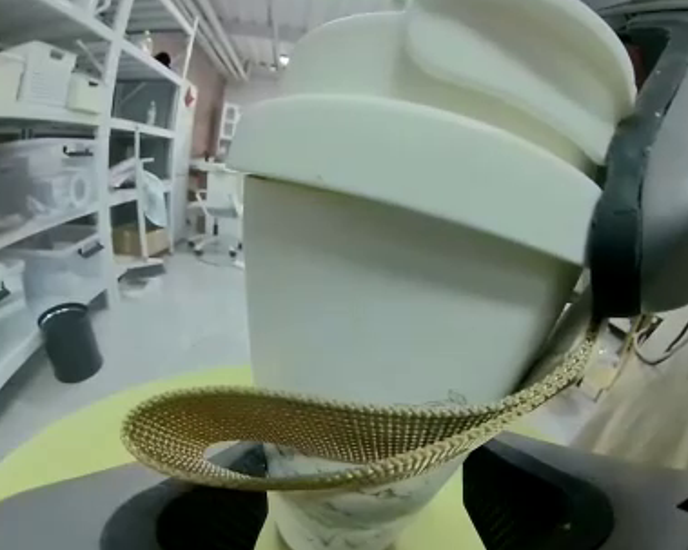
Q1. Tell me how far into the scene the spot at pixel (122, 242) sits, measured from the camera. Tell me briefly.
A1. Approximately 1.54 metres.

Q2. distance camera the spot at pixel (109, 347)
Tell me briefly.
A2. Somewhere near 1.05 metres.

Q3. Give the depth of the spot at pixel (142, 285) relative to the camera. Tell me briefly.
A3. Estimated at 1.61 metres.

Q4. What is the Euclidean distance between the spot at pixel (109, 347) and the spot at pixel (180, 271)? Tell me briefly.
A4. Close to 1.03 metres.

Q5. Estimate how far from the lens the spot at pixel (175, 117) is. Tell me briefly.
A5. Maybe 1.86 metres.

